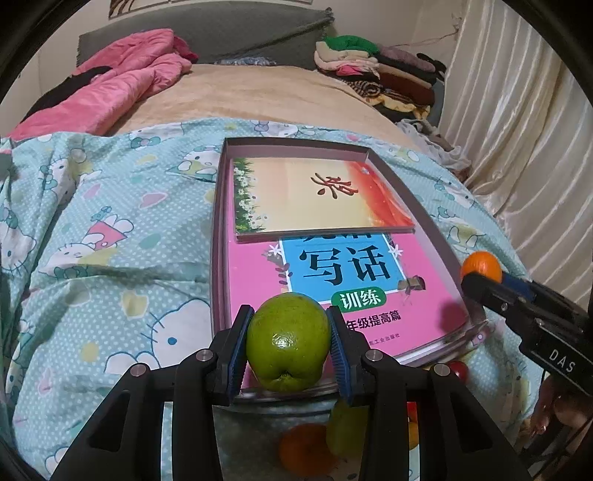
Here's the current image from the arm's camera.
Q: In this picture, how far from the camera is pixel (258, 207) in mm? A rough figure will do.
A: 222 millimeters
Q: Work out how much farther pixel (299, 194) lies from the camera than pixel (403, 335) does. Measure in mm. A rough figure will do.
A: 79 millimeters
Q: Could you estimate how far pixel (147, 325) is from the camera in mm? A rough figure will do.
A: 143 millimeters
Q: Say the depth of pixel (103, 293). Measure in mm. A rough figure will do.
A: 143 millimeters
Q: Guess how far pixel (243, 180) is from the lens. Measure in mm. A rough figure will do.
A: 247 millimeters
